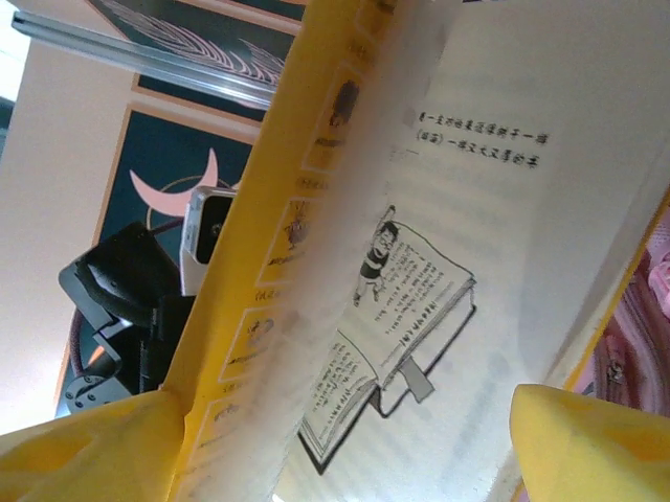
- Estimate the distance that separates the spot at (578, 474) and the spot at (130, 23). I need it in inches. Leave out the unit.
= 30.9
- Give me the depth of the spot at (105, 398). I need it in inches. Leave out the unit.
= 11.1
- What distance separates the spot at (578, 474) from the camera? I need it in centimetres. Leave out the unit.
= 6.8
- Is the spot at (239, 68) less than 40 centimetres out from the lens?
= no
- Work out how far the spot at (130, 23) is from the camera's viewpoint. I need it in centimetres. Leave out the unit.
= 63.9
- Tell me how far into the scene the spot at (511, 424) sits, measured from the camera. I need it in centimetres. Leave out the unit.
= 9.3
